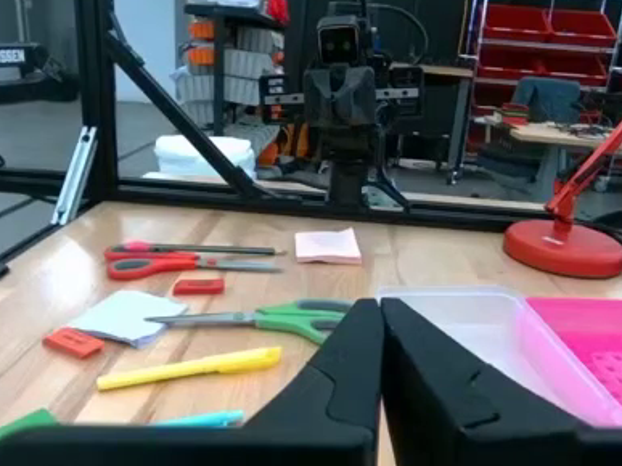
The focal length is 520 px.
Prompt: Can you see if the red eraser at (71, 341) is left of the fingertips? Answer in JSON.
Response: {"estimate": true}

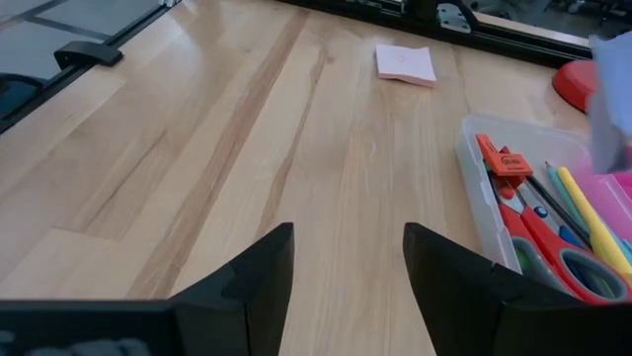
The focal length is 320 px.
Prompt: Can you see if the yellow pencil at (606, 250) is left of the fingertips? Answer in JSON.
Response: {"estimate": false}

